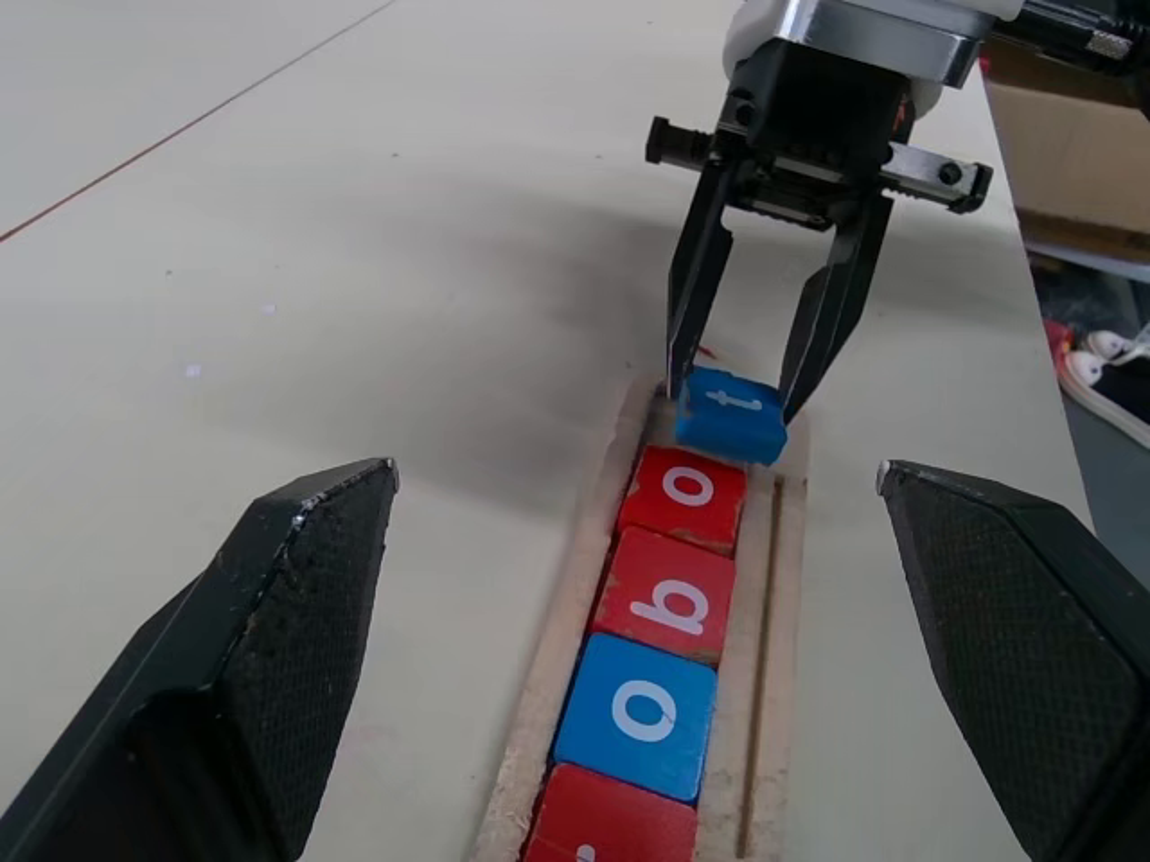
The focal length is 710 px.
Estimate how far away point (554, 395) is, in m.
0.225
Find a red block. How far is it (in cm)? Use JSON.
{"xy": [597, 818], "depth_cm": 13.0}
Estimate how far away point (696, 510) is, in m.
0.184
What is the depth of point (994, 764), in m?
0.075
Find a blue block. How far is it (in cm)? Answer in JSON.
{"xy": [636, 719], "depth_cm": 14.4}
